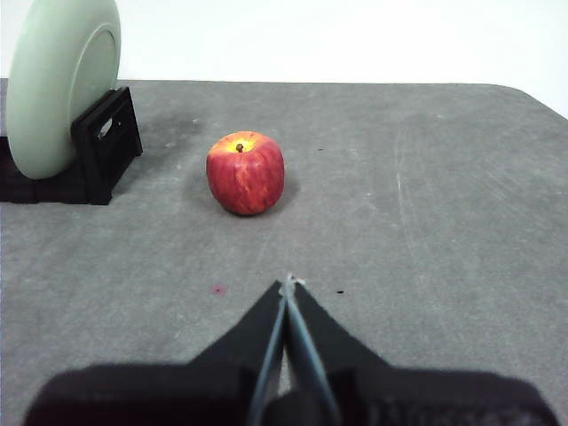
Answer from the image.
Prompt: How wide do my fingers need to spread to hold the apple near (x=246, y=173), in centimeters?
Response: My estimate is 7 cm.

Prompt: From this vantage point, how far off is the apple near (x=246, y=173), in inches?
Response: Around 13 in.

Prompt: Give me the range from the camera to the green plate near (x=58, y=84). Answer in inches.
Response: It's roughly 12 in from the lens.

